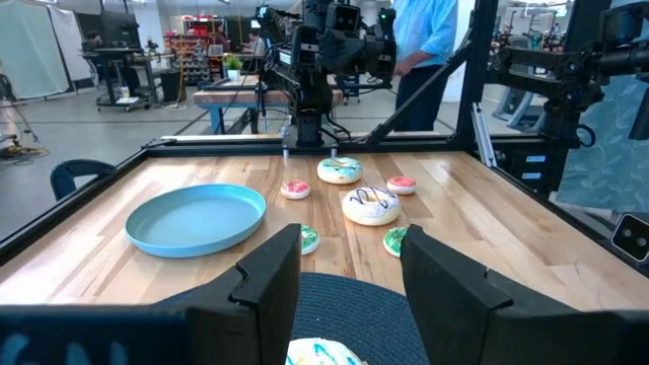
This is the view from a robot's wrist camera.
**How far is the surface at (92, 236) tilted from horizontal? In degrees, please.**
0

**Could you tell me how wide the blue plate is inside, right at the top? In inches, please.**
6.9

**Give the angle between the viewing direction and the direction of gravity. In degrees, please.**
66

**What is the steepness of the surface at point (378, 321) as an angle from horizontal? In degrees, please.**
2

